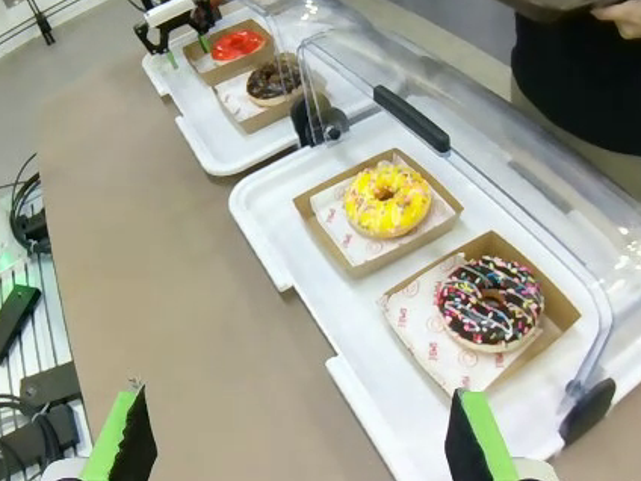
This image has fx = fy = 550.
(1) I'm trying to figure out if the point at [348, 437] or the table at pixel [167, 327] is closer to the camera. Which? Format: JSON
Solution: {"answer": "point at [348, 437]"}
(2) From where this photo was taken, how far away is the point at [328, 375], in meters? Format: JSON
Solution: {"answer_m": 0.500}
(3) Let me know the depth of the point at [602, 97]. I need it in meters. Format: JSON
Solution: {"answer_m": 0.654}
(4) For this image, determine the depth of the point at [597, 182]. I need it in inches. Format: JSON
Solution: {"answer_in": 14.9}
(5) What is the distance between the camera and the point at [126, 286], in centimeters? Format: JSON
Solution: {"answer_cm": 62.4}
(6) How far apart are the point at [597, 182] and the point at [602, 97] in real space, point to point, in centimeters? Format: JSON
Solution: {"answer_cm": 35.3}
